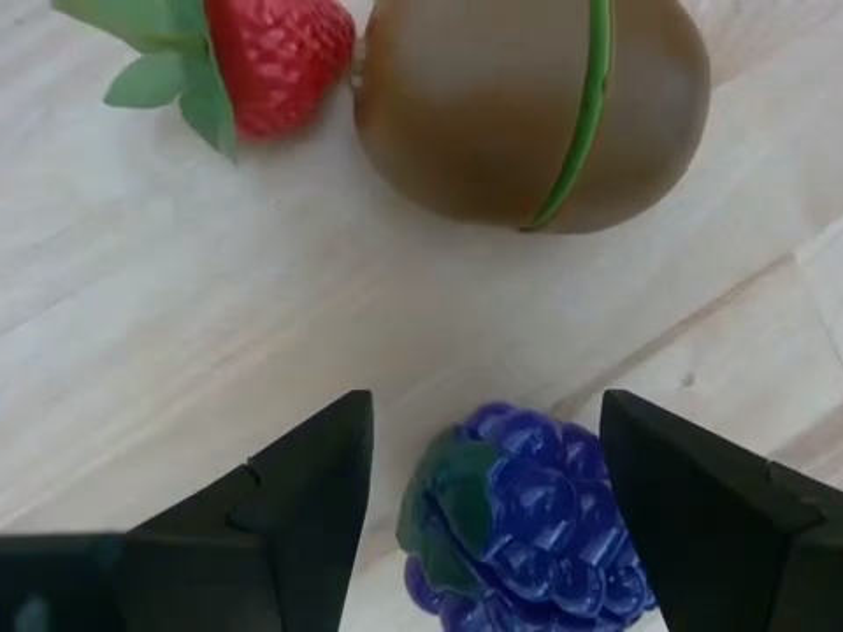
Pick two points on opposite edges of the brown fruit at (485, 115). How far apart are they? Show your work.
Actual size ~ 6.2 cm
Endpoints: (355, 115), (705, 115)
Apparent size = 705 - 355 = 350 px
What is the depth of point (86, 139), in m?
0.117
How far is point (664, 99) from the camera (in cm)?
9.4
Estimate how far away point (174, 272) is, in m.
0.123
